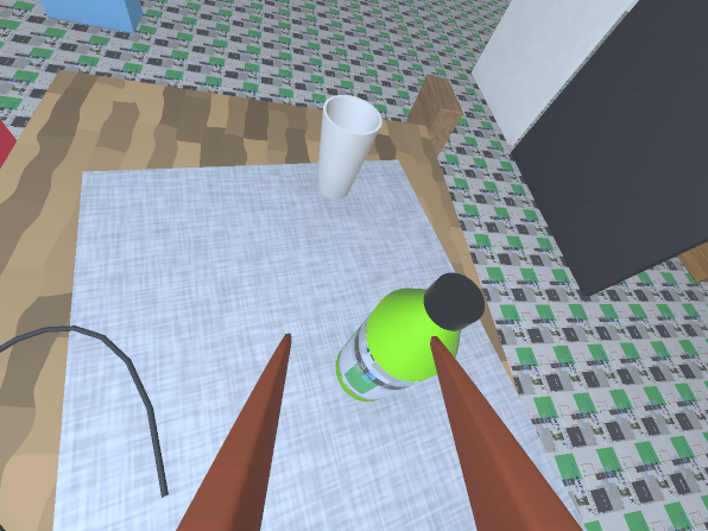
### I'd like to know the distance between the cup at (345, 144) and the bottle at (406, 336). I need it in mm.
233 millimetres

### The cup at (345, 144) — depth in mm?
339 millimetres

### From the camera's point of view, is the bottle at (406, 336) or the surface at (75, 290) farther away?
the surface at (75, 290)

### ok so the surface at (672, 124) and the surface at (21, 309), which one is further away from the camera in this shot
the surface at (672, 124)

### which one is more distant the surface at (372, 518) or the surface at (117, 276)
the surface at (117, 276)

